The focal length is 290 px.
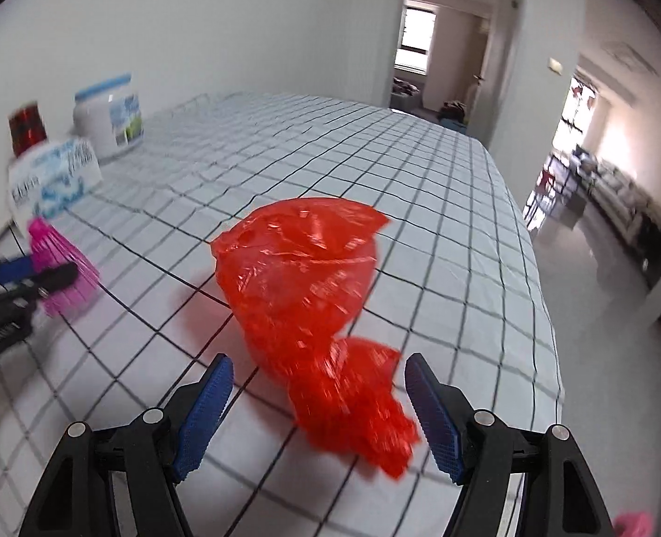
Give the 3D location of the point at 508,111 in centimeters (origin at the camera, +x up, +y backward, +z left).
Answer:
(104.9, -139.5, -115.9)

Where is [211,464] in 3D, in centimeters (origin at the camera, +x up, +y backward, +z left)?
(-10.6, -11.9, 6.4)

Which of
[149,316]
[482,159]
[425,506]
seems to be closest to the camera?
[425,506]

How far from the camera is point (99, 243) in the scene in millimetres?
234

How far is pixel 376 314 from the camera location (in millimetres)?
210

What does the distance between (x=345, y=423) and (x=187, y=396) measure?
0.234 ft

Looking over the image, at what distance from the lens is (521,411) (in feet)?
0.51

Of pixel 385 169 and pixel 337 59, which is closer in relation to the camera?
pixel 385 169

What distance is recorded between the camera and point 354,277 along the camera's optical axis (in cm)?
12.9

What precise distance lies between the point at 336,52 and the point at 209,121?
1.34 meters

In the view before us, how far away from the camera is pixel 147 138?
0.48 m

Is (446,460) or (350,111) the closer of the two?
(446,460)

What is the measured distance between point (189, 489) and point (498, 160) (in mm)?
2181

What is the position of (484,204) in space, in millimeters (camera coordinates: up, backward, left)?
(100, -379, -230)

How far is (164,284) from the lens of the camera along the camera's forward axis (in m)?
0.21

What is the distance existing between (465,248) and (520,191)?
197.7cm

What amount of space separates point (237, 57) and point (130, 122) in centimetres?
60.8

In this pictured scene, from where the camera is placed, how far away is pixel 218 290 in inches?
8.21

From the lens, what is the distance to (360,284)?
130 millimetres

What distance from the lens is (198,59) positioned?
24.87 inches

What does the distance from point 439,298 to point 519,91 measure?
1.93 metres

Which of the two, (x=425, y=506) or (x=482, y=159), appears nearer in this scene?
(x=425, y=506)

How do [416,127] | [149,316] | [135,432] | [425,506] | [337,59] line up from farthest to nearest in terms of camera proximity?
[337,59]
[416,127]
[149,316]
[425,506]
[135,432]
